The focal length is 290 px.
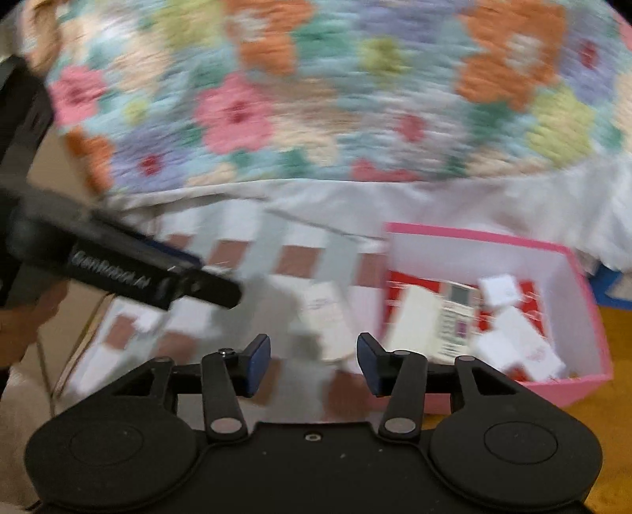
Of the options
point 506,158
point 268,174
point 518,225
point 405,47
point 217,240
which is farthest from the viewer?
point 217,240

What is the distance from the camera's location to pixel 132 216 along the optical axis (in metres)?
0.557

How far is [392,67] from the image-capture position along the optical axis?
26.2 cm

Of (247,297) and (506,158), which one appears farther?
(247,297)

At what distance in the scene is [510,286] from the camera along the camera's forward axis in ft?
1.137

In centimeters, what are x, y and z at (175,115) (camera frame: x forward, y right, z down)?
(42.9, -24.6, -28.3)

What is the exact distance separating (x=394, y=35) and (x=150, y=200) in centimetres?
51.3

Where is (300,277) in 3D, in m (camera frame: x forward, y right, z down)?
(0.459, -0.019, 0.006)

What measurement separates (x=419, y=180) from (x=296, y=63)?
234 mm

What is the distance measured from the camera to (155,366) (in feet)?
0.262

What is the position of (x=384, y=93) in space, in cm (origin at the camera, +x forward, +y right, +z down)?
(29.6, 8.5, -21.5)

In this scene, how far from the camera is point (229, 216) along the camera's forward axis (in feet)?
1.800

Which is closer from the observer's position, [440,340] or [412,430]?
[412,430]

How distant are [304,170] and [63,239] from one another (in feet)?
1.360

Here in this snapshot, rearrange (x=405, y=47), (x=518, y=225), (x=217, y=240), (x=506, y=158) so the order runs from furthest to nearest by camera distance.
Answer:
(x=217, y=240) > (x=518, y=225) > (x=506, y=158) > (x=405, y=47)

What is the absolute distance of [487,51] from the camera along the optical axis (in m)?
0.193

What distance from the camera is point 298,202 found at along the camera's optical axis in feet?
1.592

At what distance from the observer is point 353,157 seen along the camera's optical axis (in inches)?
15.91

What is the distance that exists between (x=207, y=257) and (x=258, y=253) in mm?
100

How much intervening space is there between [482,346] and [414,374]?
0.901 ft

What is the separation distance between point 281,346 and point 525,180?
41.4 cm

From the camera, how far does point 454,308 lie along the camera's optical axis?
0.347 metres
